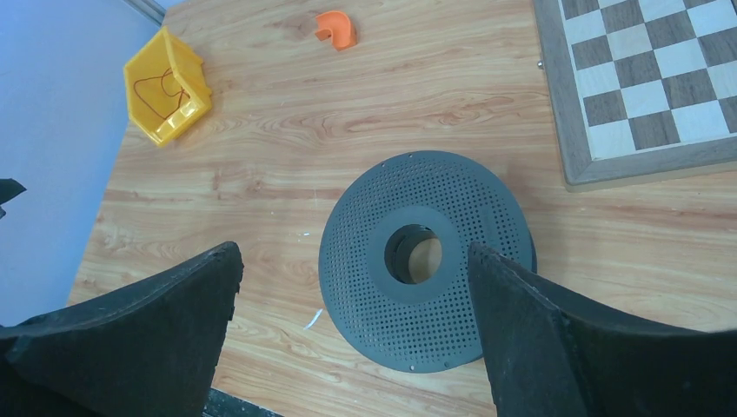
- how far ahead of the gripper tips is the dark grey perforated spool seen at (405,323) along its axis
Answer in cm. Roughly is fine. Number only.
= 5
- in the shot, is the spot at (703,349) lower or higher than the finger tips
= lower
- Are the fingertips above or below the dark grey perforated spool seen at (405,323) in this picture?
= above
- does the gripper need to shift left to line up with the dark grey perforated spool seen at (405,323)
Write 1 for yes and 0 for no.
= 0
